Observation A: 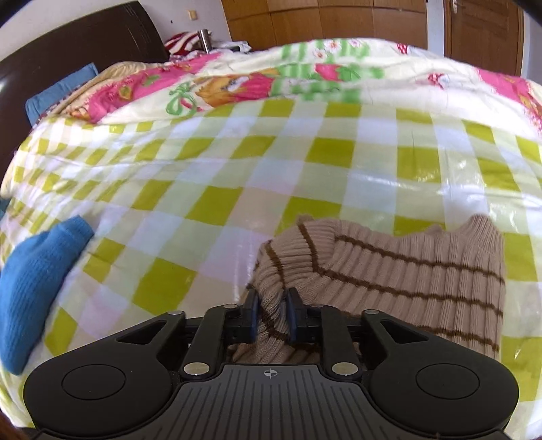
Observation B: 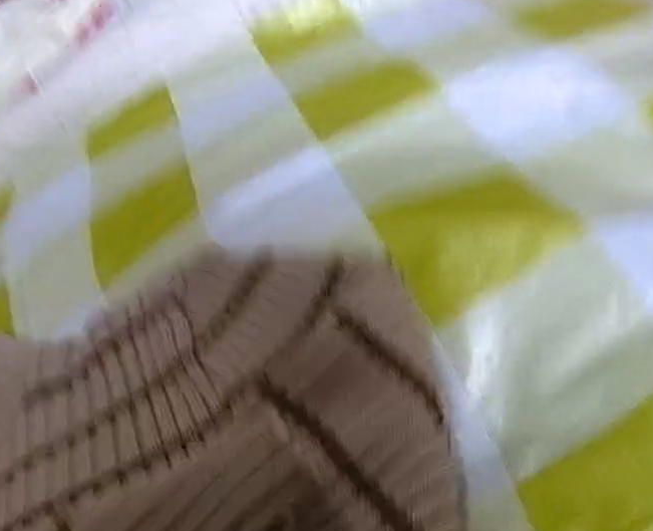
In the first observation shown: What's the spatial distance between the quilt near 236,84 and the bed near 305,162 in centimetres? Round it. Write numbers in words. Thirty-three centimetres.
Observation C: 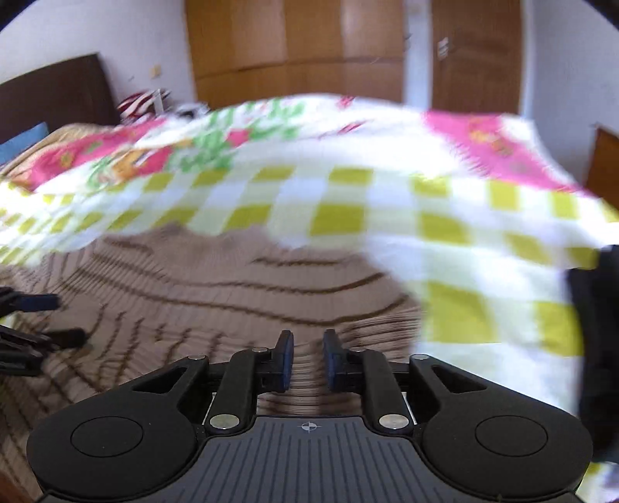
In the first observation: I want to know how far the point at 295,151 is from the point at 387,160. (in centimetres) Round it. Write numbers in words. Twelve centimetres.
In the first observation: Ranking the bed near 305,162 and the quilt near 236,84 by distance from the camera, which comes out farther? The quilt.
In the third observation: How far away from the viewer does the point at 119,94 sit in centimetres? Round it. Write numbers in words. One hundred twenty-seven centimetres.
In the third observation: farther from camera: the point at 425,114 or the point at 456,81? The point at 456,81.
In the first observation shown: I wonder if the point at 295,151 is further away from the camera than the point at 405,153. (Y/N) Y.
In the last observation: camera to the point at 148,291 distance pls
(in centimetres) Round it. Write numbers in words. Twenty-six centimetres.
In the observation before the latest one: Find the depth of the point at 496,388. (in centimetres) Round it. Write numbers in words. Nineteen centimetres.
